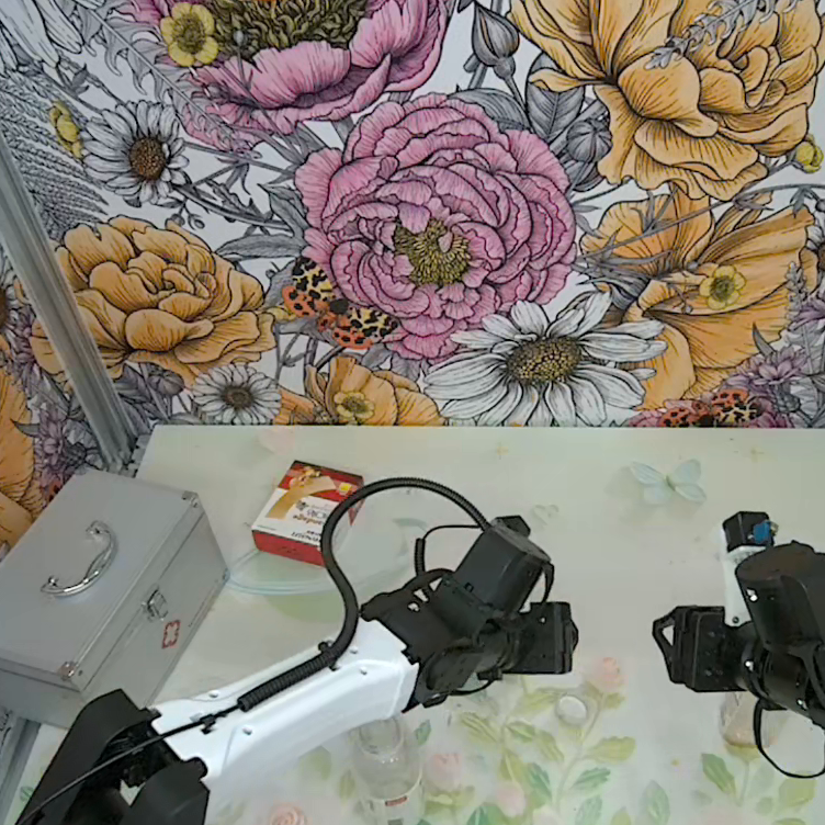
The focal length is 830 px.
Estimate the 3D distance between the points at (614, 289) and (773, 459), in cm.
36.6
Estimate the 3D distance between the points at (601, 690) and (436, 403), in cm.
50.0
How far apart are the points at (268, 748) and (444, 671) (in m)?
0.143
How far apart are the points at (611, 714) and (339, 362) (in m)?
0.608
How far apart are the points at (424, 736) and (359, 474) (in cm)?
38.3
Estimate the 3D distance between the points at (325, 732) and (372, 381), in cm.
74.1
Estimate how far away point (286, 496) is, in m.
1.129
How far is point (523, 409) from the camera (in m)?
1.246
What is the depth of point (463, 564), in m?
0.667
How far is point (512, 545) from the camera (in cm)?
65.4
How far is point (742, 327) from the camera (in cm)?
113.2
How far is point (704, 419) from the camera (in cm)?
126.7
